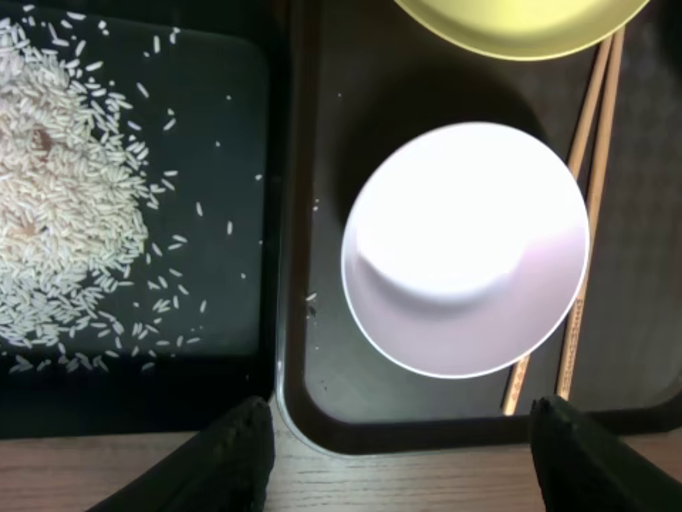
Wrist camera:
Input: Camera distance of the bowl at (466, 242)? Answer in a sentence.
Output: The bowl at (466, 242) sits 0.255 metres from the camera.
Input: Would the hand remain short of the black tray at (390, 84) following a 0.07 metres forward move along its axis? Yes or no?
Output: yes
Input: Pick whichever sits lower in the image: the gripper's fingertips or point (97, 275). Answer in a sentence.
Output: In the image, the gripper's fingertips appear lower than point (97, 275).
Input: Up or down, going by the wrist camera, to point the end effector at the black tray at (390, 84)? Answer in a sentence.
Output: To aim directly at the black tray at (390, 84), the end effector must shift, in its own camera frame, up.
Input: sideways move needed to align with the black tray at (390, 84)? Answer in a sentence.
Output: The off-center distance of the black tray at (390, 84) from the gripper centerline is 0.004 metres left.
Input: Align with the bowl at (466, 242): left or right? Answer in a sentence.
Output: Aligning the TCP with the bowl at (466, 242) requires a shift to the right.
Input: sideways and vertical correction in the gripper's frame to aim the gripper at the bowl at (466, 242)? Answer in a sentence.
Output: The in-plane displacement from the gripper axis to the bowl at (466, 242) amounts to 0.038 metres right and 0.033 metres down.
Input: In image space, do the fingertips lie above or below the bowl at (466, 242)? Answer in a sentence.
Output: The fingertips appear below the bowl at (466, 242) in the photo.
